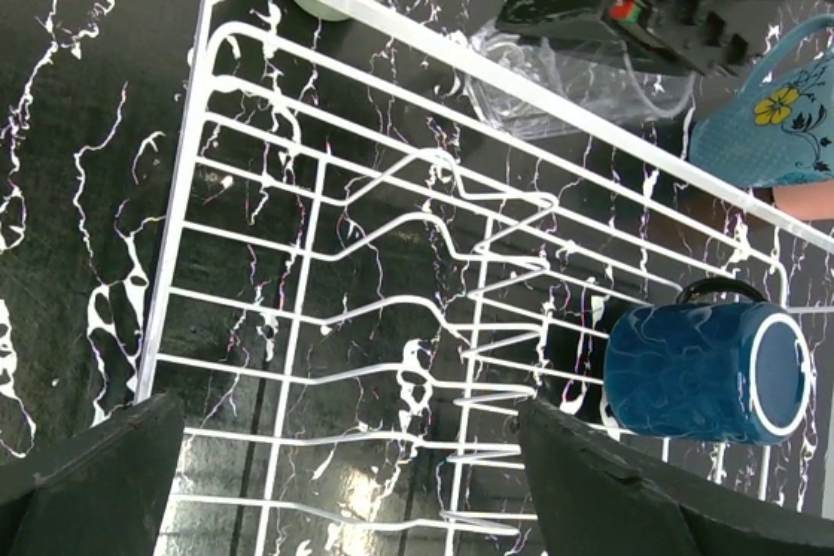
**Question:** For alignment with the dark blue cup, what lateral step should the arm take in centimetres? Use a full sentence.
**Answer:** The horizontal offset in the image from the tool tip to the dark blue cup is 19.5 cm to the right.

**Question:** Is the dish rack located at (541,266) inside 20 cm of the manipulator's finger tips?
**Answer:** nope

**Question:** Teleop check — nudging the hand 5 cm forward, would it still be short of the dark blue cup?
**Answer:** yep

